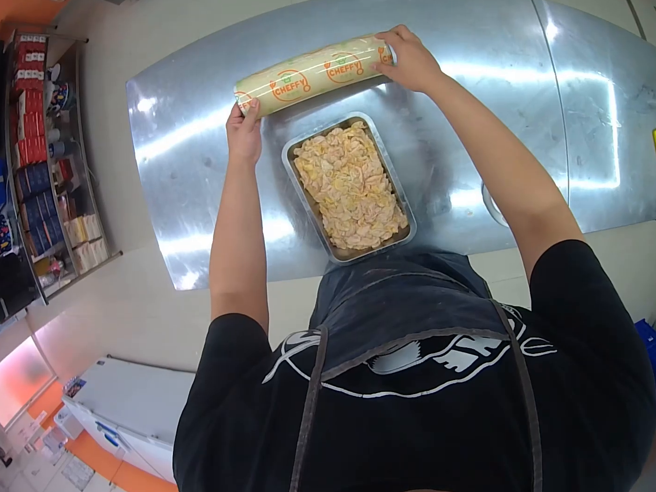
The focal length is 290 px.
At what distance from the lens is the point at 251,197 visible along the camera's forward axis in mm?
512

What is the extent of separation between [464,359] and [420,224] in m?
0.501

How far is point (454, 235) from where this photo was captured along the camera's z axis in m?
0.650

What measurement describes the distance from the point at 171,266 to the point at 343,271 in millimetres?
533

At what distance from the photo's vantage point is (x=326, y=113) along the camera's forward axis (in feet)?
1.978

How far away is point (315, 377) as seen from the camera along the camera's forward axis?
229 millimetres

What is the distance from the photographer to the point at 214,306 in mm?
422

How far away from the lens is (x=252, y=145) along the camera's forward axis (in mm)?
516

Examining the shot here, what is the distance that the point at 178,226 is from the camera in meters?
0.738

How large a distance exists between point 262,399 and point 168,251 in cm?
70.0

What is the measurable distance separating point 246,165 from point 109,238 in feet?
6.285

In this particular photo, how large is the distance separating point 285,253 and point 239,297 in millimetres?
303

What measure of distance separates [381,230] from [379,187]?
0.098 metres

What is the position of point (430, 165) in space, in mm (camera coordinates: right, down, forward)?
(234, -186, 611)

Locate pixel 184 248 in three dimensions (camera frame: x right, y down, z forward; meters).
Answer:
(-0.416, 0.006, 0.760)

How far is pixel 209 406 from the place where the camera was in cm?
24.6

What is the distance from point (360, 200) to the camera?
0.630 metres

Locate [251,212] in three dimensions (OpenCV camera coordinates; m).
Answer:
(-0.138, -0.060, 0.502)
